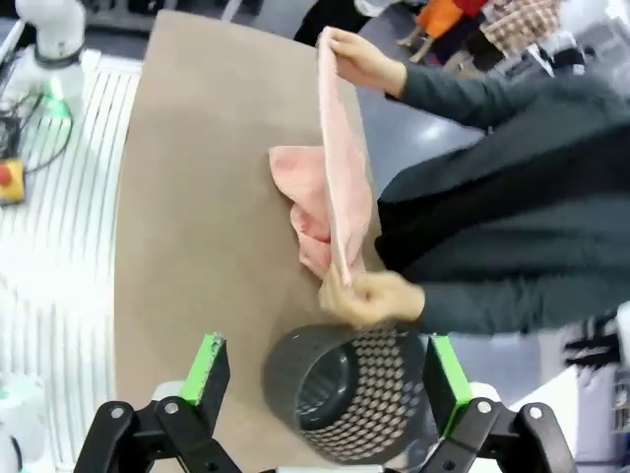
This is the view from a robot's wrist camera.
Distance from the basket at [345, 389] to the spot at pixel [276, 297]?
approximately 0.234 metres

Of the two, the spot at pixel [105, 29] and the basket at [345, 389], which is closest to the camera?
the basket at [345, 389]

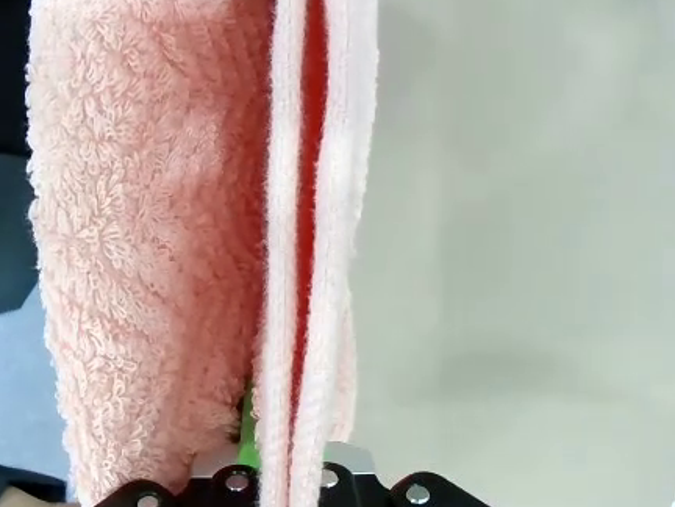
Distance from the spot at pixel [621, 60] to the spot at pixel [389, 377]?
approximately 0.321 metres

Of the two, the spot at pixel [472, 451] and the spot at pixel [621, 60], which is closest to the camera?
the spot at pixel [621, 60]

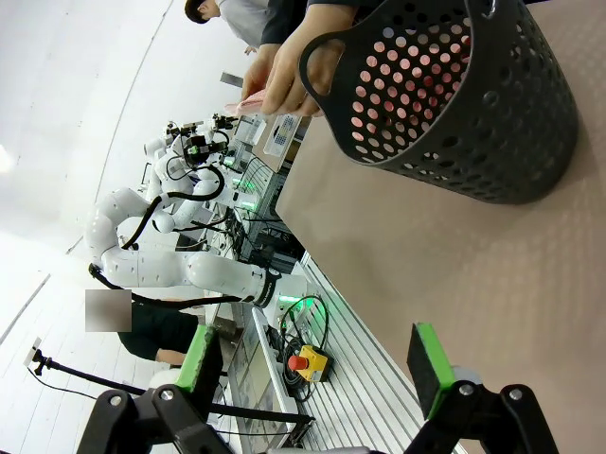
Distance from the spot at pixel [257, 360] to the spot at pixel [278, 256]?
approximately 1.269 metres

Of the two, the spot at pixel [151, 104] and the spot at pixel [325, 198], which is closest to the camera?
the spot at pixel [325, 198]

